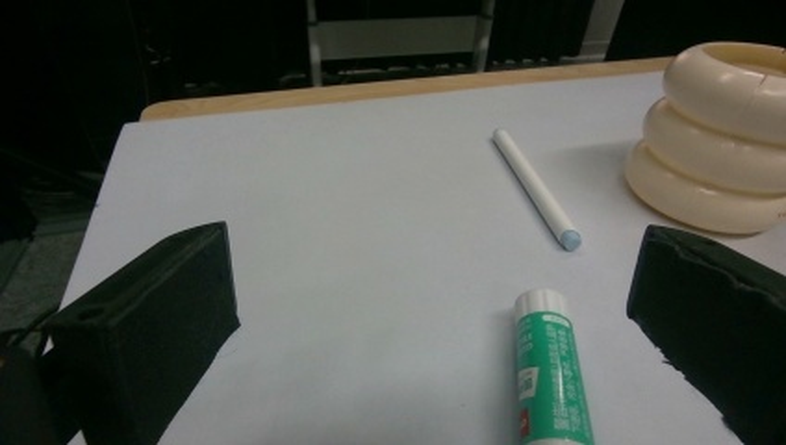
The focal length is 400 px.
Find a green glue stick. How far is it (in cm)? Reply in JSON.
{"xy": [553, 401], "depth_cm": 14.4}
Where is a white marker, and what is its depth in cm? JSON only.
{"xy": [564, 228], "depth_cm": 24.5}
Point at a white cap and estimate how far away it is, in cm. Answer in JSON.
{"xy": [538, 301], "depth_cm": 18.3}
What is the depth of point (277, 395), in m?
0.168
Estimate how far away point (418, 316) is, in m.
0.203
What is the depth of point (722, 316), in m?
0.066
